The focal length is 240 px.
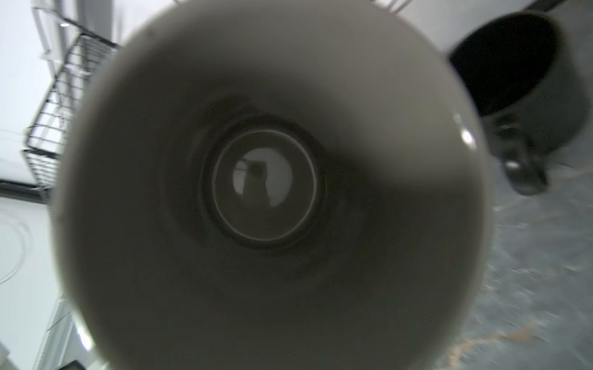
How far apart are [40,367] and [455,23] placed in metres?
1.069

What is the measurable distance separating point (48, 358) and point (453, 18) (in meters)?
1.057

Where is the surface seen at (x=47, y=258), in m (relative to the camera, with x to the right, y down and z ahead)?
(-0.708, 0.195, 0.652)

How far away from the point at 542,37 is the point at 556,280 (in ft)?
0.581

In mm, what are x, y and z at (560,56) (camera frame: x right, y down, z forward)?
(166, -75, 160)

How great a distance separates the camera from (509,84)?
0.248 metres

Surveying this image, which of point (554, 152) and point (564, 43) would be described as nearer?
point (564, 43)

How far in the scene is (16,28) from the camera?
29.1cm

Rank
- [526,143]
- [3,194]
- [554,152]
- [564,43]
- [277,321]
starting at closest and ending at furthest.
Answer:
[277,321] → [564,43] → [526,143] → [554,152] → [3,194]

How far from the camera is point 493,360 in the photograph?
0.220 meters

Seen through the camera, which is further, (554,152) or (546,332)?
(554,152)

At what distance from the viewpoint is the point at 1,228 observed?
620mm

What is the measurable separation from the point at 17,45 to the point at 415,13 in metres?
0.516

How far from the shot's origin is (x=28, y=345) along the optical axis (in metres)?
0.577

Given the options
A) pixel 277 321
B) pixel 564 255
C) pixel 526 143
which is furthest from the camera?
pixel 564 255

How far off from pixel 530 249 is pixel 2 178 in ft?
3.663

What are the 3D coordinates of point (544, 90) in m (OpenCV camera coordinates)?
(0.164, -0.058, 0.166)

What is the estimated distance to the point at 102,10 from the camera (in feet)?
0.911

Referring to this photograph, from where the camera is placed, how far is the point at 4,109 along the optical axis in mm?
414

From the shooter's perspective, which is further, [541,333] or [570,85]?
[541,333]

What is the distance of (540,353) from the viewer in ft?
0.655

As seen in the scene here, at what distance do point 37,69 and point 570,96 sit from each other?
1.966ft

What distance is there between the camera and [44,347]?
58.3 centimetres
